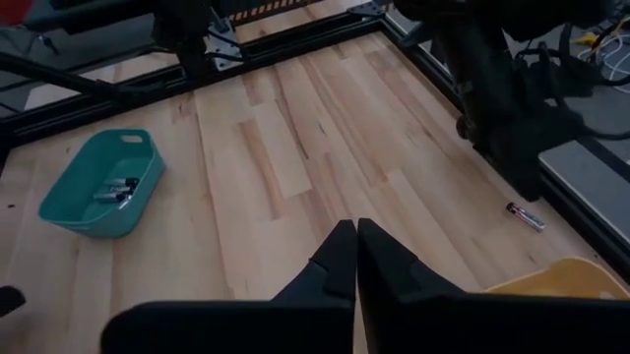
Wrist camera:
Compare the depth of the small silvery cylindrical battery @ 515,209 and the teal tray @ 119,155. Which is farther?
teal tray
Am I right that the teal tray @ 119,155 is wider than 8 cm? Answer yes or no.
yes
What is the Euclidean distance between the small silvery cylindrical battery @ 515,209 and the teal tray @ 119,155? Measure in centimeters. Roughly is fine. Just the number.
56
